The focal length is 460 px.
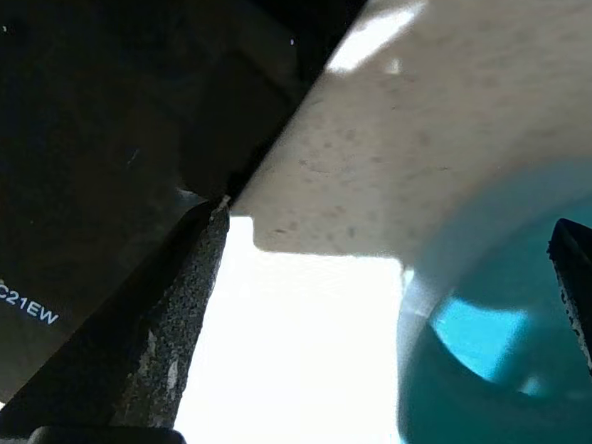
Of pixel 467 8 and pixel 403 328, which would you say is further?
pixel 403 328

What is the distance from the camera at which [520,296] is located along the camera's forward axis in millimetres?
146

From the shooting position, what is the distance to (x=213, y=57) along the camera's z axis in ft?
0.432

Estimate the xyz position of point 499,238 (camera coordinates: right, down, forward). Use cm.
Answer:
(6.5, 0.5, 14.3)

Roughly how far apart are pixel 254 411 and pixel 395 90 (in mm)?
124

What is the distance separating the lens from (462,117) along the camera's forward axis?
0.437 feet

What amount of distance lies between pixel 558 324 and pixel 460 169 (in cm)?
6.5

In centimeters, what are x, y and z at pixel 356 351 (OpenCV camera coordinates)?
(2.2, 4.6, 16.1)

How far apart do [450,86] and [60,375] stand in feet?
0.381

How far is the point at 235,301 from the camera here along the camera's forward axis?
0.160 meters

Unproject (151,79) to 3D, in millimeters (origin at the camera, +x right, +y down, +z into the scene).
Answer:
(-39, -39, 135)

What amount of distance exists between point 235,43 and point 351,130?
0.130 ft

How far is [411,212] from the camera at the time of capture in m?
0.145

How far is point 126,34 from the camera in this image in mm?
131

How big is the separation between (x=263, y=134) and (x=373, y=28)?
43 millimetres

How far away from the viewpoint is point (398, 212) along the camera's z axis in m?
0.145

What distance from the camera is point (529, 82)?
0.418 ft

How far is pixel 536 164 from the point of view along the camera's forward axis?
0.448ft

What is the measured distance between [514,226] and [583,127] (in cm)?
3.5
